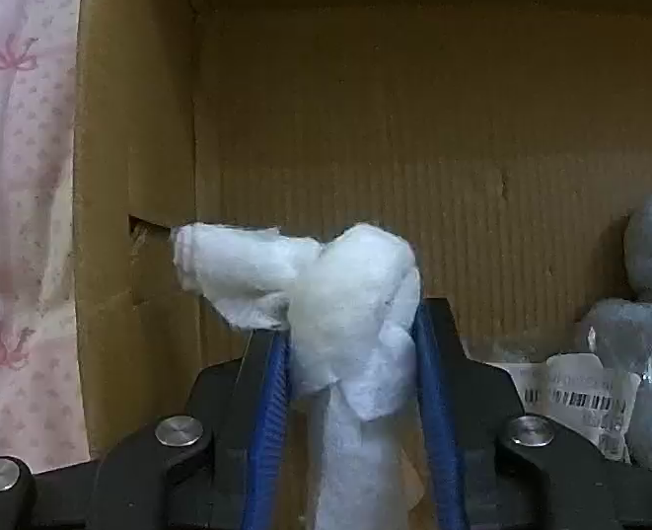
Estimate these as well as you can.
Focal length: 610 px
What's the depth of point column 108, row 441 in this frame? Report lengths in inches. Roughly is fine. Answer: 4in
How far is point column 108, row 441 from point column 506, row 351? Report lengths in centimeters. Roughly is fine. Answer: 14cm
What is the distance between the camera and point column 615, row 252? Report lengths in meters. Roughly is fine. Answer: 0.21m
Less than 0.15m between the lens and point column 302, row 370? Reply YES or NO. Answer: YES
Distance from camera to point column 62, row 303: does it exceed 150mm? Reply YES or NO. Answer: YES
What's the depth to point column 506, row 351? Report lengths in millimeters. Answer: 203mm
